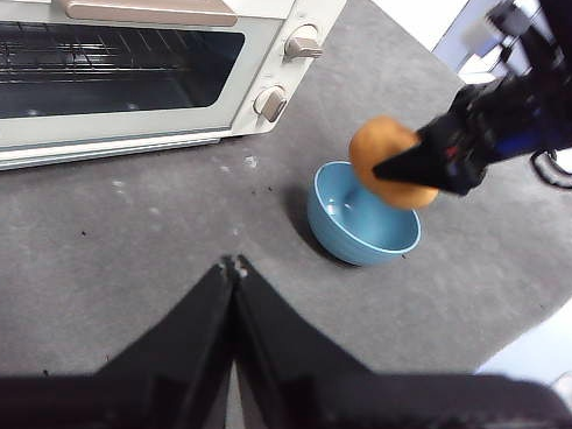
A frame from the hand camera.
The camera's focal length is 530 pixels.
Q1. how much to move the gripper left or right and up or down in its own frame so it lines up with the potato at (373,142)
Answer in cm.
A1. 12.8cm right / 7.9cm down.

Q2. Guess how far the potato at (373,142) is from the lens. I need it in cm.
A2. 48.5cm.

